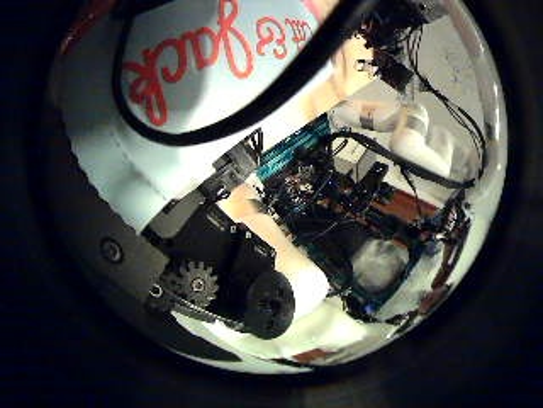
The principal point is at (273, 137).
The estimated depth of pixel <284, 218> from the camera is 55.7 centimetres.
Of pixel <335, 79> and pixel <386, 179>, the more distant from the viewpoint is pixel <386, 179>.
From pixel <362, 94> to pixel <386, 179> it is 98.4 centimetres.
From where the picture was taken, pixel <330, 80> is about 35.9 centimetres away.
